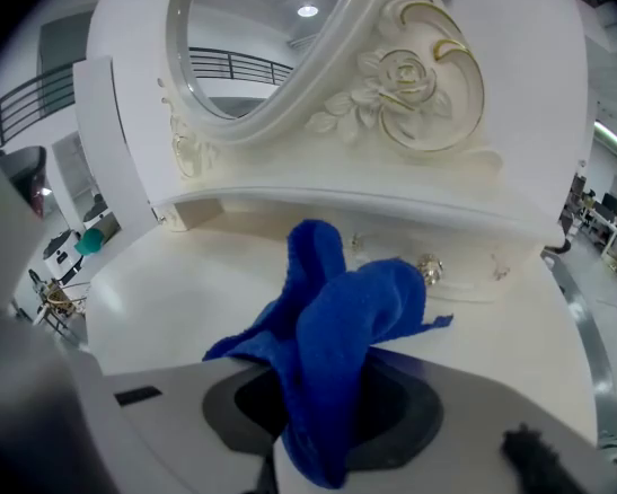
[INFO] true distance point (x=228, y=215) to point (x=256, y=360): 0.38 metres
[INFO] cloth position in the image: (x=341, y=336)
